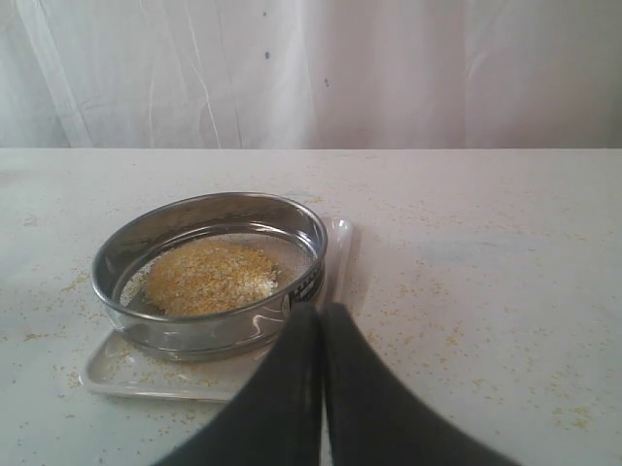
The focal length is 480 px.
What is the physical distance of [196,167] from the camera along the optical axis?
770 millimetres

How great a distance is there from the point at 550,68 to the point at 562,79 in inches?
0.92

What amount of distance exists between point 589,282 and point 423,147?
1.408ft

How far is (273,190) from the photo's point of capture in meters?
0.655

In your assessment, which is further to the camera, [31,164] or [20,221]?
[31,164]

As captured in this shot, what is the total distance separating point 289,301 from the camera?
376 millimetres

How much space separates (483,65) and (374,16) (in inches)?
6.99

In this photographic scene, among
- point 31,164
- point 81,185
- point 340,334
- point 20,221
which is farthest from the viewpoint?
point 31,164

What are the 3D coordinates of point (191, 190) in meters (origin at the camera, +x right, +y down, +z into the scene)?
(-0.169, -0.031, 0.686)

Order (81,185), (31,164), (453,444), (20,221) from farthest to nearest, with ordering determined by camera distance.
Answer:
1. (31,164)
2. (81,185)
3. (20,221)
4. (453,444)

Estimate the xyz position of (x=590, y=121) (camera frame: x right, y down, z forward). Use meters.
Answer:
(0.415, -0.134, 0.715)

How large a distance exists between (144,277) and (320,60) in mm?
472

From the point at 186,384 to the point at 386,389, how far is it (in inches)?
12.37

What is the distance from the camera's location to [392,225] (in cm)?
53.3

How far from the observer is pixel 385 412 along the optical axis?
0.071 meters

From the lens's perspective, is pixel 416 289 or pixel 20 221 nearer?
pixel 416 289

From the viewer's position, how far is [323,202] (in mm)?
607

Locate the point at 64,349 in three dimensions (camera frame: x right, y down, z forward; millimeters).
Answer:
(-207, 116, 409)

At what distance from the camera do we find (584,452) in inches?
10.92

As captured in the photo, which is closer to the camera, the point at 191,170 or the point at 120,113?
the point at 191,170

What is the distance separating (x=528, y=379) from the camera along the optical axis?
32.9 cm

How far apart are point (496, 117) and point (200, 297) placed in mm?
552

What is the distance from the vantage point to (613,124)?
70.9 cm
